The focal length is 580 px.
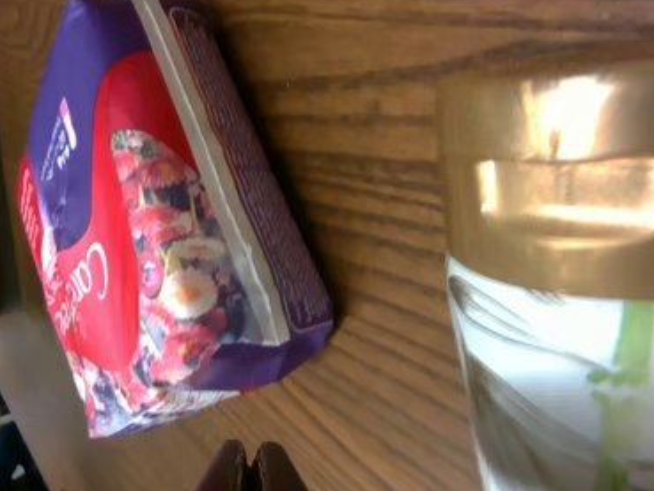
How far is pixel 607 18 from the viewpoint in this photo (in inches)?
4.30

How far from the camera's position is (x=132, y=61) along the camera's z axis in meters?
0.16

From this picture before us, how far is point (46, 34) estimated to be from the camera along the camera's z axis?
1.076ft

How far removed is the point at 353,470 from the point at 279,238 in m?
0.08

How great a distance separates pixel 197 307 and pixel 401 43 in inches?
3.19

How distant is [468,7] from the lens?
12.8 centimetres

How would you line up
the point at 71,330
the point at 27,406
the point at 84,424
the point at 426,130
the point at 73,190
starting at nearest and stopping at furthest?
the point at 426,130, the point at 73,190, the point at 71,330, the point at 84,424, the point at 27,406

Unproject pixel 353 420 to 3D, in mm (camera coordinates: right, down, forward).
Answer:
(8, 55, 183)

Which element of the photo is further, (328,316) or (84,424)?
(84,424)

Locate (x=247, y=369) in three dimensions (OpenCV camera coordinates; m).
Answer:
(-0.023, 0.035, 0.162)

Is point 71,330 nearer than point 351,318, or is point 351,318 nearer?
point 351,318

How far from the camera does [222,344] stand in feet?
0.47

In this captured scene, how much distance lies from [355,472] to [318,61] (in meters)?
0.13

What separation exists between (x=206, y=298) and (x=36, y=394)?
1.772 feet

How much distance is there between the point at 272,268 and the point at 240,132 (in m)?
0.04

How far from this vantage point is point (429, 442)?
16.1 centimetres

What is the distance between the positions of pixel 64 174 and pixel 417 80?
10.8 centimetres

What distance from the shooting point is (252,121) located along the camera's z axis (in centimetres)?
19.2

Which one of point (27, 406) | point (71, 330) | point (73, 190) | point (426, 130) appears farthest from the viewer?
point (27, 406)

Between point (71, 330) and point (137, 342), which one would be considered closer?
point (137, 342)

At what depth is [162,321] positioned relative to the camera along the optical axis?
14.4 centimetres

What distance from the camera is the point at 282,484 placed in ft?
0.25

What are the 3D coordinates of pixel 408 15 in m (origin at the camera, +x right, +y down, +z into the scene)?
(0.018, -0.054, 0.139)
